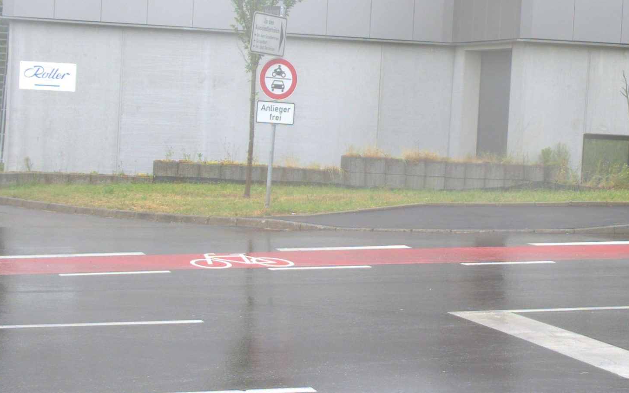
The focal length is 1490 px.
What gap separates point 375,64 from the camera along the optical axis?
33.7 metres

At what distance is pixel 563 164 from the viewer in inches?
1141

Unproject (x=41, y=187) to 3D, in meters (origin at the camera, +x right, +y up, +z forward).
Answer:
(-4.79, 0.15, 26.21)

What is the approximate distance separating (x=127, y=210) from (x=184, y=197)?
2411 millimetres

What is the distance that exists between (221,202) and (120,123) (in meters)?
10.8

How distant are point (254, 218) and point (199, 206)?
2.04m

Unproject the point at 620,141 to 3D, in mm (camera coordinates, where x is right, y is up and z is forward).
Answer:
(6961, 1240, 33761)

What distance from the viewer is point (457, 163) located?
2861cm

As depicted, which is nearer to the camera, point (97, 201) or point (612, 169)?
point (97, 201)

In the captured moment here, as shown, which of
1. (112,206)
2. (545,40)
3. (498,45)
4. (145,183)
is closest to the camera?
(112,206)

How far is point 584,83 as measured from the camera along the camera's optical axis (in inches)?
1154

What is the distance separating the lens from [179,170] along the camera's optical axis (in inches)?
1091

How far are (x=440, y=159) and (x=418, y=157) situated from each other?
44cm

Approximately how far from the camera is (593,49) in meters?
29.3

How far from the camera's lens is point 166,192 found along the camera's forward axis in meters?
25.1

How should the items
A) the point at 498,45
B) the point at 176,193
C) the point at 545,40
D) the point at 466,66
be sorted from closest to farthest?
1. the point at 176,193
2. the point at 545,40
3. the point at 498,45
4. the point at 466,66

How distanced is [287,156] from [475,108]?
437 cm

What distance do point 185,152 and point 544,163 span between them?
846 centimetres

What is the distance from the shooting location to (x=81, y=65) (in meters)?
32.6

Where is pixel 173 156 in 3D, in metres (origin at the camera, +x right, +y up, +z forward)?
(-3.13, 0.89, 33.09)

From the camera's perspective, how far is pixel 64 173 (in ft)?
89.8

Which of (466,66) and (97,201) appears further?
(466,66)

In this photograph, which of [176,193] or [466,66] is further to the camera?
[466,66]
